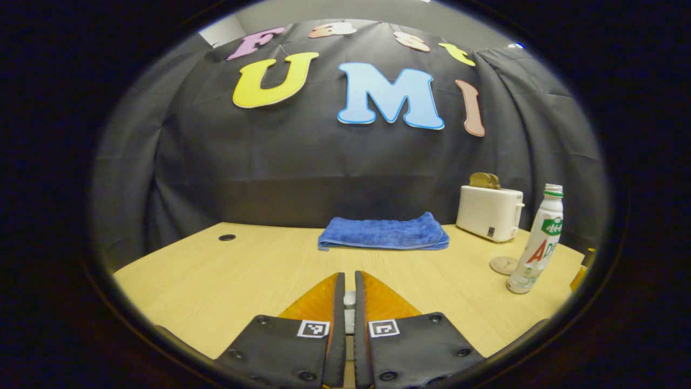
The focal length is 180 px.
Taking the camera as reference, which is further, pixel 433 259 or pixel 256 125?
pixel 256 125

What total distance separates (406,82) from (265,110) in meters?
0.52

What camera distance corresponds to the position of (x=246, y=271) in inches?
11.10

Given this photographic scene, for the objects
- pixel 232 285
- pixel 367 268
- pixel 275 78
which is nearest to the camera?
pixel 232 285

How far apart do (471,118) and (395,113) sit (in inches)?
14.53

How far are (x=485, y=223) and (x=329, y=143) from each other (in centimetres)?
56.1

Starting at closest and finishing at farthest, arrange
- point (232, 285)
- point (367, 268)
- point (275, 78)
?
point (232, 285) < point (367, 268) < point (275, 78)

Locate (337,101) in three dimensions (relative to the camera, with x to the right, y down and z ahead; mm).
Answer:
(-25, -362, 484)

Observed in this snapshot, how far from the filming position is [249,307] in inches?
7.05

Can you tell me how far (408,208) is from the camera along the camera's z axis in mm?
548

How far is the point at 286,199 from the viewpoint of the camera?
1.785 feet

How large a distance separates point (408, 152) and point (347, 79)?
36.4cm

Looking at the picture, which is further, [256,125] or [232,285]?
[256,125]

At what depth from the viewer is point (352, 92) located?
1.557 feet

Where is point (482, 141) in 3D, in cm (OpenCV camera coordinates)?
(58.9, -27.7, 52.2)

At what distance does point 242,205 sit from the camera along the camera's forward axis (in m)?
0.56

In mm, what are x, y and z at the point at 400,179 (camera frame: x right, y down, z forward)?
(177, -68, 526)

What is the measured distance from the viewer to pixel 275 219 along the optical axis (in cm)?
57.4

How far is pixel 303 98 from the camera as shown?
0.48 m

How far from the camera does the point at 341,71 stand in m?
0.47

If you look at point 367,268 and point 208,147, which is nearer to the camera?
point 367,268

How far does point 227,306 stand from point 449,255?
46.9 centimetres

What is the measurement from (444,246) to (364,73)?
2.249 feet
